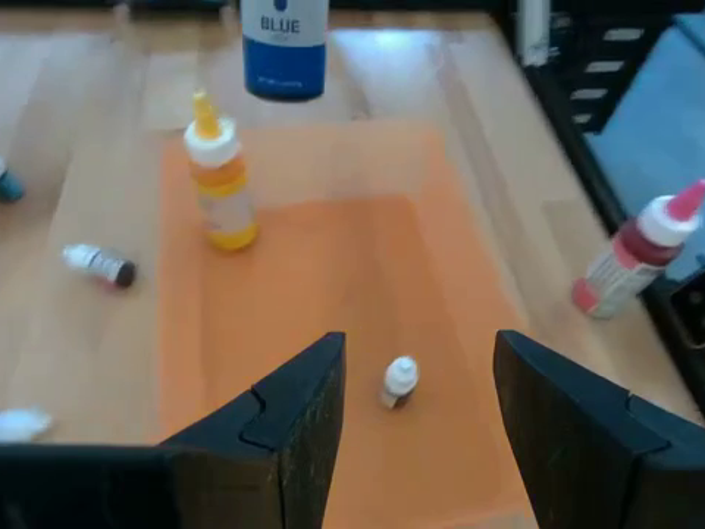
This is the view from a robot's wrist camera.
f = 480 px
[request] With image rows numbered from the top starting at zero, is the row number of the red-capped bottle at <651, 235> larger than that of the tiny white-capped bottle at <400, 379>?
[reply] no
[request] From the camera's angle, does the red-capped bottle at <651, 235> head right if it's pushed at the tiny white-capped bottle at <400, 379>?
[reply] no
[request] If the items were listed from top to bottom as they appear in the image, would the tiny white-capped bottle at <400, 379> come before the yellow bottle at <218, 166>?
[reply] no
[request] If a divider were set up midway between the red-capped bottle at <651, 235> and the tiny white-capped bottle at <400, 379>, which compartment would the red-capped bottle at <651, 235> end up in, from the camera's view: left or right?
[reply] right
